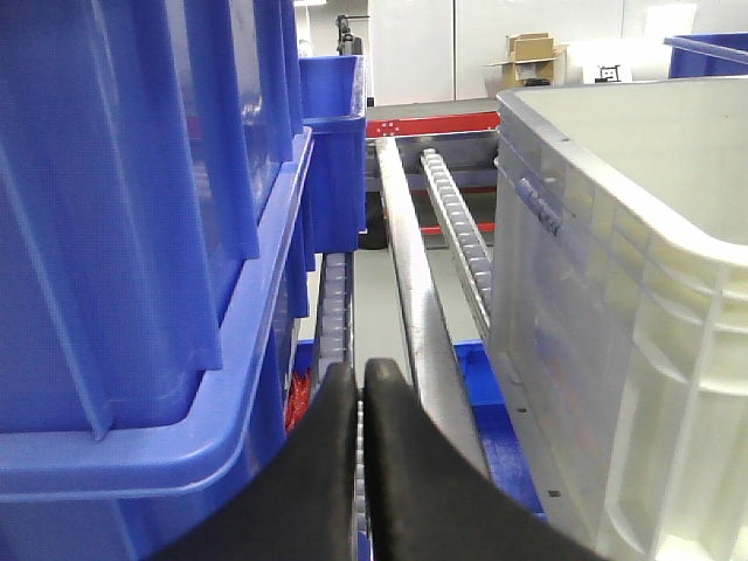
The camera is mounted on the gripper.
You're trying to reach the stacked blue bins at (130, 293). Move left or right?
Hmm, left.
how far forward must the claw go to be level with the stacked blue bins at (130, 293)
0.068 m forward.
